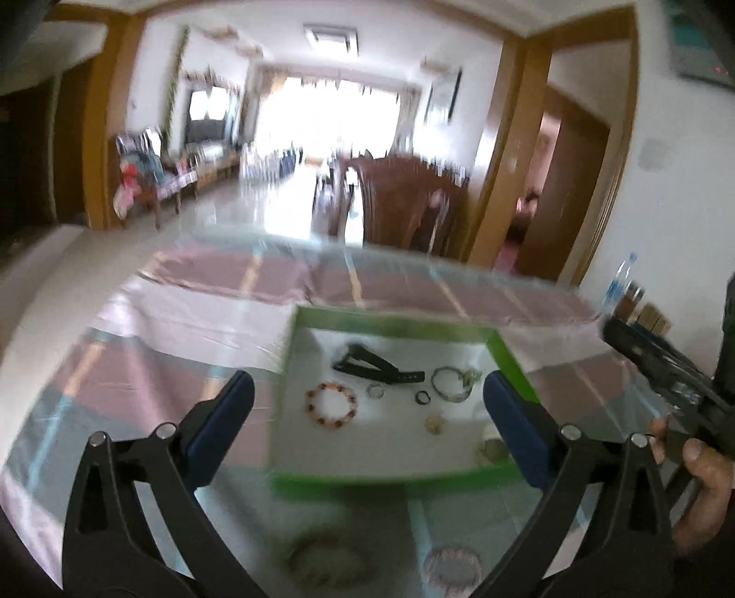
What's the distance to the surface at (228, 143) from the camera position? 4.26 meters
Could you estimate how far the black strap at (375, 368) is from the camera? 0.34 meters
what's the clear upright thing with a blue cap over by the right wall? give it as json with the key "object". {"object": "plastic bottle"}
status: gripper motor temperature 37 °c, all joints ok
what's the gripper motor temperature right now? 37 °c
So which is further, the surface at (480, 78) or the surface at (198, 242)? the surface at (480, 78)
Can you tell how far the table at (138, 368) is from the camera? 0.25 meters
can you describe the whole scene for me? a shallow box holding small accessories like bracelets and rings sits on a bed or table covered with a striped cloth, with a gripper's jaws in front of it. behind it is a bright living area with a carved wooden chair, a shiny floor and a big window with curtains. part of a hand and some black equipment show at the right edge.
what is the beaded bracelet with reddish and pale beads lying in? it's lying in the white tray with the green rim.
